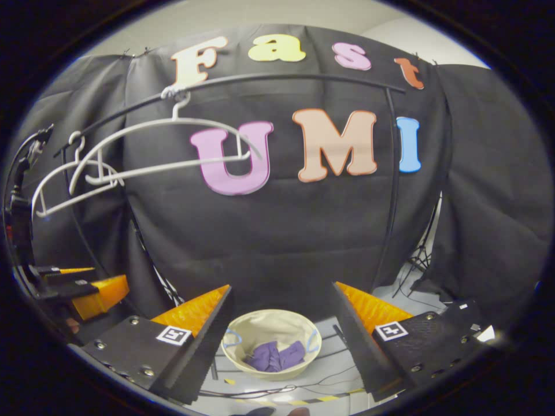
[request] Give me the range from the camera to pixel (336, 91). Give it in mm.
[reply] 539 mm
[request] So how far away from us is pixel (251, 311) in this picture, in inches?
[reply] 32.1 in
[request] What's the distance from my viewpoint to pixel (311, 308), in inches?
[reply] 34.0 in
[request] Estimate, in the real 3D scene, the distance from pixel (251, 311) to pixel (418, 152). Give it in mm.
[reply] 1207 mm
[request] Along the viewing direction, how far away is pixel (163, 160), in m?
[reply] 0.581 m
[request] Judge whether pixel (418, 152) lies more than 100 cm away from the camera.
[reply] No
